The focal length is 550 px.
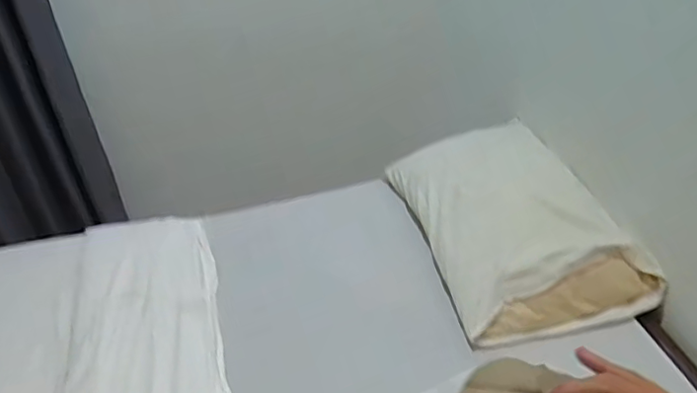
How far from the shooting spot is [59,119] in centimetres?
157.4

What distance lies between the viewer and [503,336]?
1045mm

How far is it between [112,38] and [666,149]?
1.435 m

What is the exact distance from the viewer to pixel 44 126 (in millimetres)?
1608

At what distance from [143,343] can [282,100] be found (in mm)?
857

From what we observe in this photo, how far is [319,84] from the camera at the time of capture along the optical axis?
5.430 ft

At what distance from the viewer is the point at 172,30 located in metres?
1.607

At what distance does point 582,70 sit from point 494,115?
31.3 centimetres

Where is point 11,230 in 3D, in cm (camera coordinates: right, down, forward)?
(-108.6, 11.0, 178.2)

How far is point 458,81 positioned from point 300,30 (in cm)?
48.3

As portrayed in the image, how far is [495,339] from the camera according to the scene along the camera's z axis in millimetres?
1046

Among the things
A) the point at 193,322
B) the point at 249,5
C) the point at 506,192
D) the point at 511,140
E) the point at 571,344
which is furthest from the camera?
the point at 249,5

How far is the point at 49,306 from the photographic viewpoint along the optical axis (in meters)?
1.192

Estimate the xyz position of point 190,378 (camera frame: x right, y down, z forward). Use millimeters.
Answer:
(-294, 337, 1025)

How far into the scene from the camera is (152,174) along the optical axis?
5.872ft

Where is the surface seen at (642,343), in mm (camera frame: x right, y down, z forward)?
(557, 278, 1049)

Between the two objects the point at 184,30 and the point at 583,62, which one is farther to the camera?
the point at 184,30

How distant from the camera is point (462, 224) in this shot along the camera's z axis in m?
1.230

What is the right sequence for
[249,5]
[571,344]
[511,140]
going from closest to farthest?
[571,344] → [511,140] → [249,5]

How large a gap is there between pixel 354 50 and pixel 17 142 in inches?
40.45

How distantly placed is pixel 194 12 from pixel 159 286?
0.823 meters

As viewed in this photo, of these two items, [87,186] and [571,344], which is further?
[87,186]
